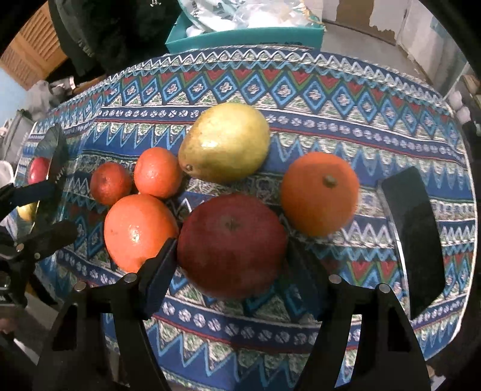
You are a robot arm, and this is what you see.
The red apple located at (231, 246) lies at roughly 9.0 cm from the camera.
Of the patterned tablecloth located at (300, 90) and the yellow-green mango located at (225, 144), the lower depth value goes to the yellow-green mango.
The width of the yellow-green mango located at (225, 144) is 6.2 cm.
Measured in 3D, the distance from the patterned tablecloth located at (300, 90) to the red apple located at (231, 246) is 19.1 cm.
The picture puts the stemmed orange located at (318, 192) at a depth of 10.9 cm.
